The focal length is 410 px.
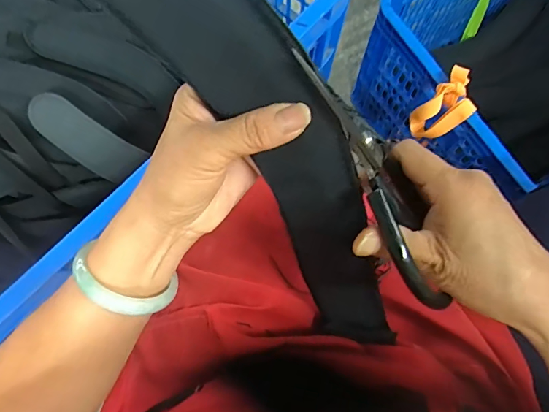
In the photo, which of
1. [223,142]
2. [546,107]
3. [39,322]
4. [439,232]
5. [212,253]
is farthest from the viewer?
[546,107]

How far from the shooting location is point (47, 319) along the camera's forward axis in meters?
0.270

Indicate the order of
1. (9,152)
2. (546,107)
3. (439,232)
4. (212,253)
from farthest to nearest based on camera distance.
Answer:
(546,107), (9,152), (212,253), (439,232)

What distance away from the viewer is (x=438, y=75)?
0.610m

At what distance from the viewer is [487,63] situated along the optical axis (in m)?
0.842

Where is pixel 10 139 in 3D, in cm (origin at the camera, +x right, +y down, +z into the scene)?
(-40.2, -10.1, 62.6)

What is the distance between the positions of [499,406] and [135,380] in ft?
1.107

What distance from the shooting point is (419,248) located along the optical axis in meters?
0.239

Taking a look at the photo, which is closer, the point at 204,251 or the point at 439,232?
the point at 439,232

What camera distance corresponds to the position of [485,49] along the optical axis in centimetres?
85.8

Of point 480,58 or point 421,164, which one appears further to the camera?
point 480,58

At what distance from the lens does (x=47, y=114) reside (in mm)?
629

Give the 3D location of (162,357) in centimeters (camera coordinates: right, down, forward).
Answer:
(-10.6, 14.3, 38.9)

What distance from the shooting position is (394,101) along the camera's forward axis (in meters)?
0.789

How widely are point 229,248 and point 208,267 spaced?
0.089 ft

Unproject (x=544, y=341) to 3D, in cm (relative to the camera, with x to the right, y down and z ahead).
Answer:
(15.1, 7.6, 22.9)

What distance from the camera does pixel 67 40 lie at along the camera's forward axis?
688 millimetres

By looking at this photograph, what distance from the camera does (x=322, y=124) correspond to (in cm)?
22.1

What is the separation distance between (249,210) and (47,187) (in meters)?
0.439

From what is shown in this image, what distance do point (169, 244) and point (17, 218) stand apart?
580 mm

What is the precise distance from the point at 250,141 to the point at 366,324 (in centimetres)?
23.6

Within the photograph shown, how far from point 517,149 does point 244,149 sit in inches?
29.71

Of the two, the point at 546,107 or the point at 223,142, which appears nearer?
the point at 223,142
